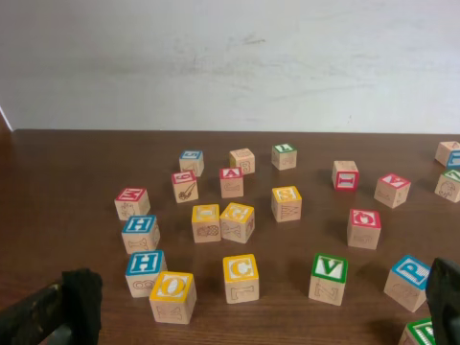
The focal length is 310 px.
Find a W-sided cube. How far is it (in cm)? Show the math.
Location: (173, 292)
Edge pixels: (170, 322), (175, 272)
Size in pixels = sqrt((175 - 170)^2 + (322 - 272)^2) = 50 px
Real size: about 4.1 cm
Depth = focal length * real size / size in pixels = 310 * 4.1 / 50 = 25.4 cm
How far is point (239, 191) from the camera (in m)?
0.43
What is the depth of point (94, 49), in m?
0.57
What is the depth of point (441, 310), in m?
0.08
